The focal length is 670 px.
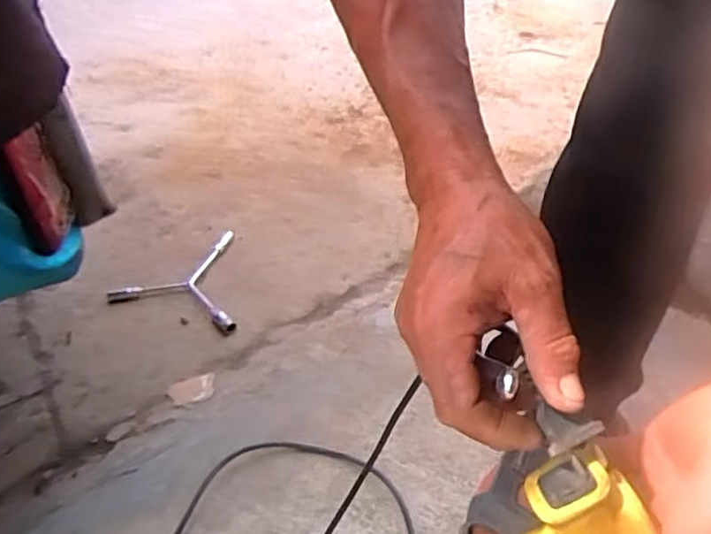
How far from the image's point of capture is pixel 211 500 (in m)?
0.81

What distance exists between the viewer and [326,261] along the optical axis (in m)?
1.22

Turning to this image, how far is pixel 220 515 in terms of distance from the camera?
0.79 meters

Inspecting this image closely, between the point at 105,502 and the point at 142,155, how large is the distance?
0.81m

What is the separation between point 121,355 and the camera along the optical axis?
1.07 m

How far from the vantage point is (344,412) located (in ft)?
3.00

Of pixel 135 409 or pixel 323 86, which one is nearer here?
pixel 135 409

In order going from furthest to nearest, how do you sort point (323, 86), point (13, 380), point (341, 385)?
point (323, 86) > point (13, 380) > point (341, 385)

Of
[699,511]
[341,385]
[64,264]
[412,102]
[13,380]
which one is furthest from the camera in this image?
[13,380]

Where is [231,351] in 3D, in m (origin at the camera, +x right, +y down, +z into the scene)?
(-0.195, 0.133, 1.064)

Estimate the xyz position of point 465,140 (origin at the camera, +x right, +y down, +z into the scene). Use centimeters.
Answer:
(5.6, -6.5, 33.9)

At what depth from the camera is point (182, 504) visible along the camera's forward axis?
2.733 ft

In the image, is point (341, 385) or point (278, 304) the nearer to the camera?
point (341, 385)

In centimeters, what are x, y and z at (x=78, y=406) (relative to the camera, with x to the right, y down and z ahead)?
(-41.5, 20.8, 102.1)

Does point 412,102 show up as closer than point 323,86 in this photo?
Yes

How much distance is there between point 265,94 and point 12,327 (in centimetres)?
83.3

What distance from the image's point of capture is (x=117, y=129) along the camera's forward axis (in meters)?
1.54

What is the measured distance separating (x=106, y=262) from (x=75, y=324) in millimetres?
126

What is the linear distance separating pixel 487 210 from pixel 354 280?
2.816 feet

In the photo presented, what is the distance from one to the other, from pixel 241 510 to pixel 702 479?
0.60 m

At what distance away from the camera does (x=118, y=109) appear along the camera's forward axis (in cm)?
160.0

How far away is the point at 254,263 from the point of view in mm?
1206

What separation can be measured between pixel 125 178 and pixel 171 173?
0.09 metres
